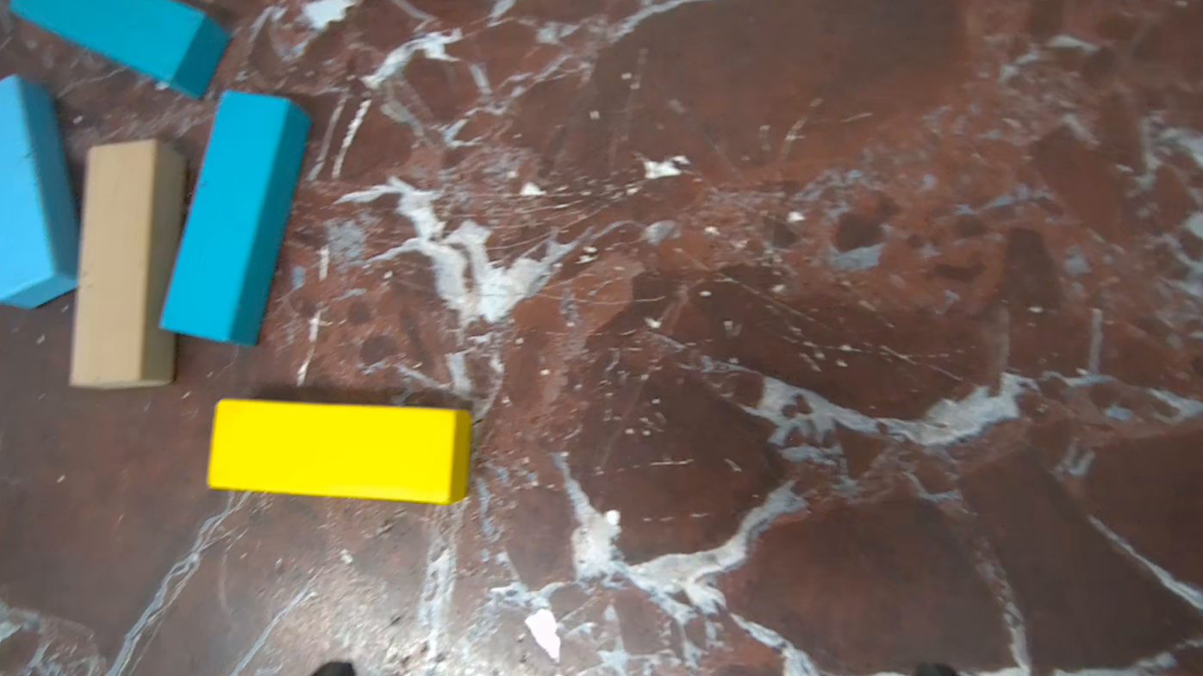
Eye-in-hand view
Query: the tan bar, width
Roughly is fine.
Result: That'd be about 34 mm.
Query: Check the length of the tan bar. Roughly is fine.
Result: Around 91 mm, longest side.
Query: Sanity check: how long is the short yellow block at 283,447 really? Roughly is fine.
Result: 95 mm end to end.
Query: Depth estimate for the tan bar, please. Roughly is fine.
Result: It's about 230 mm away.
